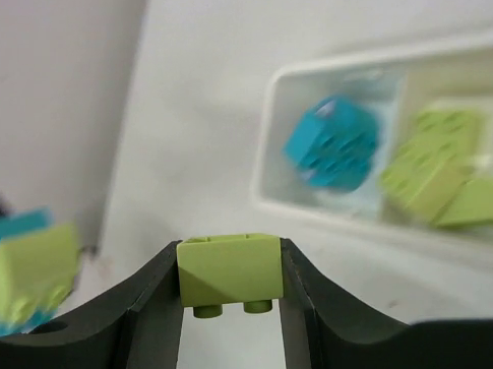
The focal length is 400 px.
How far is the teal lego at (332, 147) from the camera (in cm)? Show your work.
True size ≈ 5.9 cm
Opposite edges: (311, 186), (357, 105)
Size in pixels = √((357 − 311)² + (186 − 105)²) = 93 px
Distance = focal length × true size / size in pixels = 400 × 5.9 / 93 = 25.4 cm
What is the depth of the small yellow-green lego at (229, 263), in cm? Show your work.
True size ≈ 2.1 cm
Opposite edges: (227, 236), (233, 302)
Size in pixels = √((233 − 227)² + (302 − 236)²) = 66 px
Distance = focal length × true size / size in pixels = 400 × 2.1 / 66 = 12.7 cm
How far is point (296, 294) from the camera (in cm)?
9.5
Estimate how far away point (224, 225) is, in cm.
40.0
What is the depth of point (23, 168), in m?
0.652
